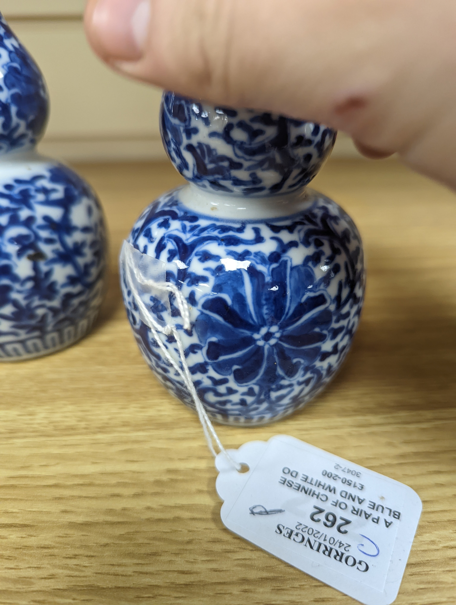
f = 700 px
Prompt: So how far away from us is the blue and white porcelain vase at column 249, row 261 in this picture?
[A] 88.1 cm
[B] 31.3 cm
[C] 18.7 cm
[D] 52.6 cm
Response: [C]

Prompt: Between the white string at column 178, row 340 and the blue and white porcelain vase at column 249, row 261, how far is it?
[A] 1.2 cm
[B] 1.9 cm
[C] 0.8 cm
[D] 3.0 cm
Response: [D]

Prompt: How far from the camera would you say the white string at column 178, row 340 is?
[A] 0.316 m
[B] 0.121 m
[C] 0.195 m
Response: [C]

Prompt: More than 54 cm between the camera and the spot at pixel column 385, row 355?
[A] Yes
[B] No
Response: [B]

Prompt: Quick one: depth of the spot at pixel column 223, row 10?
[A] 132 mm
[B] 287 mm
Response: [A]

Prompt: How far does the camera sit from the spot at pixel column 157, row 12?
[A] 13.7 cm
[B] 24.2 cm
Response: [A]

